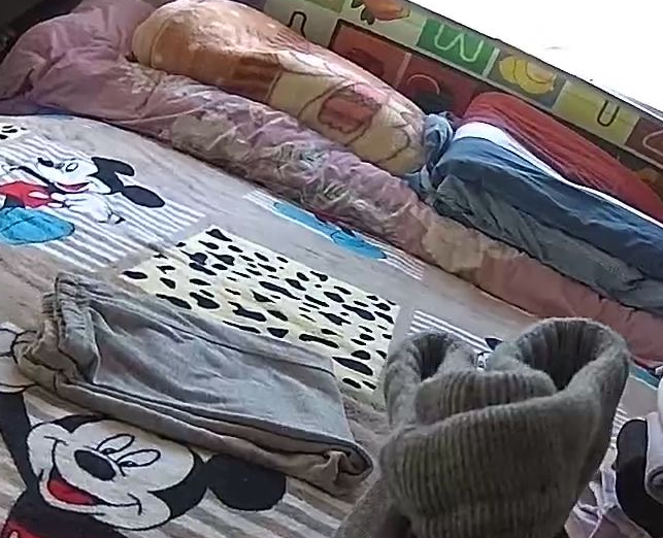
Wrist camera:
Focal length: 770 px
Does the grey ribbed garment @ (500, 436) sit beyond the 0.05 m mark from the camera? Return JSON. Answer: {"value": true}
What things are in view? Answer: A cartoon-print bedsheet, two grey garments in front, rolled or bundled bedding at the back, and a colourful patterned border are in view.
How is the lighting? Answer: Bright light washes out the top right corner, while the rest is more softly lit.
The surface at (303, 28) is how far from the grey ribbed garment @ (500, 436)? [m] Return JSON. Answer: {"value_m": 1.70}
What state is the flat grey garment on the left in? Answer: Neatly folded
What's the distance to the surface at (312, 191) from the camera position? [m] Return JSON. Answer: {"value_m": 1.26}
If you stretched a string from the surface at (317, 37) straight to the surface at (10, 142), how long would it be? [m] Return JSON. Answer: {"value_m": 0.89}
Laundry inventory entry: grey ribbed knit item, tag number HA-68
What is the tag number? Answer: The tag number is HA-68.
